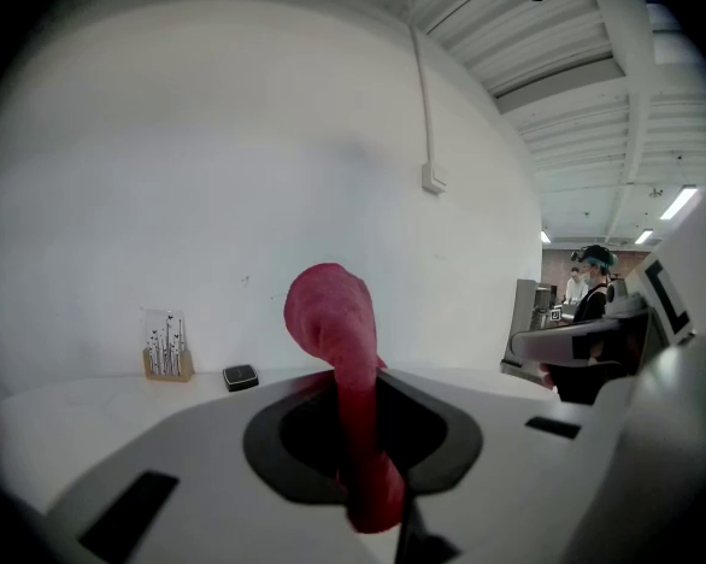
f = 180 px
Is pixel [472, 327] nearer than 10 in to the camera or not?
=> No.
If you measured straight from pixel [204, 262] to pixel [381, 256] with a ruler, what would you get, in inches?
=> 16.3 in.
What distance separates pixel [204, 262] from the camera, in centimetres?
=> 30.6 cm.
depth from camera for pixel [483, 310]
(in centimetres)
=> 75.0 cm.
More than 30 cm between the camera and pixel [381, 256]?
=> Yes.
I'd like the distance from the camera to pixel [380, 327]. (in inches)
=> 19.5 in.
